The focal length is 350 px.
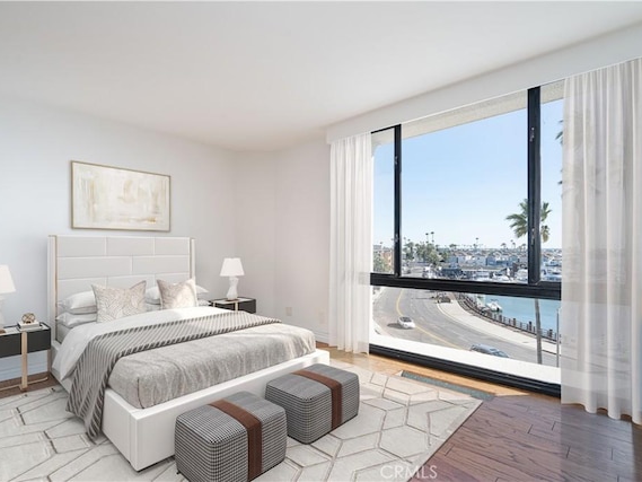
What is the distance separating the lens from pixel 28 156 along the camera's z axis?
3628 mm

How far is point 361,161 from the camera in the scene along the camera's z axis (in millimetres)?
4107

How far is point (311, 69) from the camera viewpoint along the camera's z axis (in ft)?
9.59

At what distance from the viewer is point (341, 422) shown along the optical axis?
2467mm

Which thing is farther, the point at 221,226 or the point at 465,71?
the point at 221,226

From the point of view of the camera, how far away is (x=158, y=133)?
458 cm

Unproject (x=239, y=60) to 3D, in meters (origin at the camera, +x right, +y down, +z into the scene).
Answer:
(-0.63, -1.42, 2.79)

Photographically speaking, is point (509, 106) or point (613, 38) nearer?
point (613, 38)

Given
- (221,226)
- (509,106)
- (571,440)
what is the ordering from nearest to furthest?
(571,440), (509,106), (221,226)

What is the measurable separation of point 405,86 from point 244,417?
2998mm

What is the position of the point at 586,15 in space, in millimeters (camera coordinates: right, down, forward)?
(1724, -1466, 2208)

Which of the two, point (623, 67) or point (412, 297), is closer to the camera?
point (623, 67)

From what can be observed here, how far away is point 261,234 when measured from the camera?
213 inches

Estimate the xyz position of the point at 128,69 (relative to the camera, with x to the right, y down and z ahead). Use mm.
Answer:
(-1566, -1398, 2939)

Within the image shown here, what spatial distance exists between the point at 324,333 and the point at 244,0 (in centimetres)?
377

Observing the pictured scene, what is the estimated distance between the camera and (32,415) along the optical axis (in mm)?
2709

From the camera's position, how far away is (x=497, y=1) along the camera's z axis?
208cm

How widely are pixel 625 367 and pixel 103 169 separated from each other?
17.1 ft

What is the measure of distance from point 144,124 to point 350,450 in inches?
162

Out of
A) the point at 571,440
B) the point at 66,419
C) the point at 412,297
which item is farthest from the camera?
the point at 412,297

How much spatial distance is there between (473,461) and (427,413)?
0.59 meters

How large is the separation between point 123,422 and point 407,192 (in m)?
3.21

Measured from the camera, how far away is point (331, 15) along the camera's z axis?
2229 millimetres
